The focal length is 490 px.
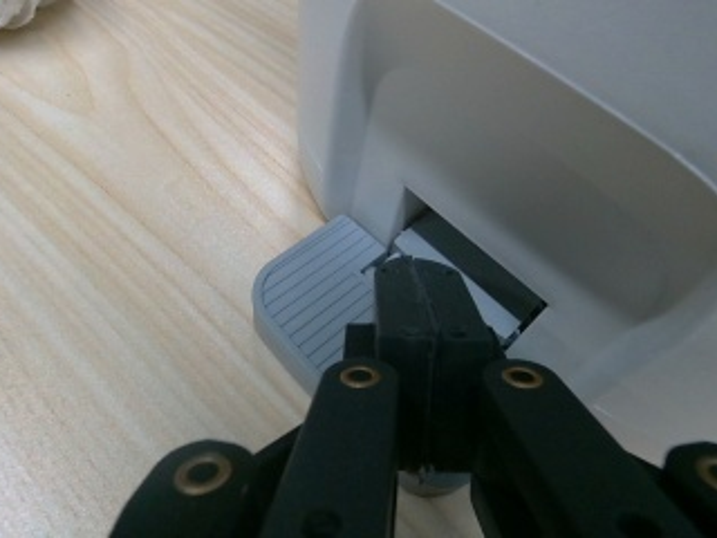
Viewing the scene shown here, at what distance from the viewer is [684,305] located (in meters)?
0.071

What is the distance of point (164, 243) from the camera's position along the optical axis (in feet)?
0.421

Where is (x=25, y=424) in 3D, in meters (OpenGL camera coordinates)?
(-0.067, -0.031, -0.098)

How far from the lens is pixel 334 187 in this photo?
12.1 cm

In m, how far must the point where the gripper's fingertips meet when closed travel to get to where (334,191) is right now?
0.034

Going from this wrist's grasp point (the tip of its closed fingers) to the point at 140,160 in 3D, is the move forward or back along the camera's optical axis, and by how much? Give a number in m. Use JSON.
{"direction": "forward", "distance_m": 0.032}

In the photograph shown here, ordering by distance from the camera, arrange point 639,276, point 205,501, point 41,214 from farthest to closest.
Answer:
point 41,214
point 639,276
point 205,501

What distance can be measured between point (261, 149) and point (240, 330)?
0.065 m

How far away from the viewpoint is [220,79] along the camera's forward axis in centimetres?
17.2

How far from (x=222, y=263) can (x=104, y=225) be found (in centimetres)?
3.3

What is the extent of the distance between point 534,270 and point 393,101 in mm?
43

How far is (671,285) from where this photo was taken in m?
0.072

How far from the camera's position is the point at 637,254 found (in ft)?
0.239

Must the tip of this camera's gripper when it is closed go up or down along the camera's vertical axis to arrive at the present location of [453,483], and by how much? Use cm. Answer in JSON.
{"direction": "down", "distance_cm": 2.8}

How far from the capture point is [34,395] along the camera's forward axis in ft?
0.334

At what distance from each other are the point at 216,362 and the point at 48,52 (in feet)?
0.430

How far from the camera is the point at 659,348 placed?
7.8cm

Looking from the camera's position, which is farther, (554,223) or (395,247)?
(395,247)

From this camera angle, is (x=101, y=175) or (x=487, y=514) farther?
(x=101, y=175)

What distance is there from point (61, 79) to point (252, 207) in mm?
82

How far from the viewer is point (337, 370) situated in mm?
73

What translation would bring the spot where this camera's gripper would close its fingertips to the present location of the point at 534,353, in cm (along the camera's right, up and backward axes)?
(2.3, -0.8, 1.9)

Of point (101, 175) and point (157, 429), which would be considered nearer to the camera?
point (157, 429)

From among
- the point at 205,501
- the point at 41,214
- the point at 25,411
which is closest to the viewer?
the point at 205,501

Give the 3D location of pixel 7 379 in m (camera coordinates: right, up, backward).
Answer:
(-0.074, -0.023, -0.103)

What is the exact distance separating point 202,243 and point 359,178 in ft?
0.153

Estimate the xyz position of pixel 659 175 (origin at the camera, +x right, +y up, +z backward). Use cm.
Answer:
(3.8, 1.2, -6.0)
